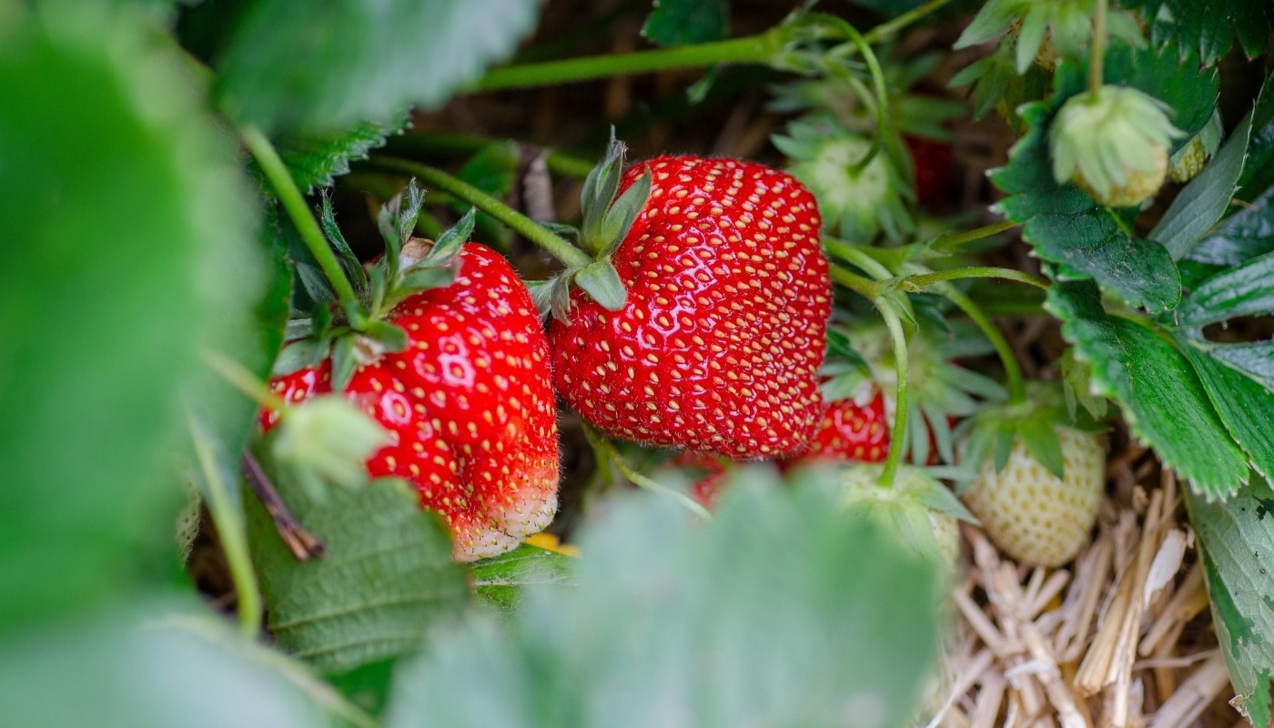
open gripper how much for the small green strawberry at (1035, 479)? -> Around 2.3 cm across.
Please tell me the depth of the green stem with hairs at (639, 61) as seen from the camera. -> Depth: 25.6 cm.
Could you tell me whether the strawberry at (458, 400) would fit into a gap 2 cm wide? -> no
need width of the plant stalk at (487, 206) -> I'd estimate 0.2 cm.
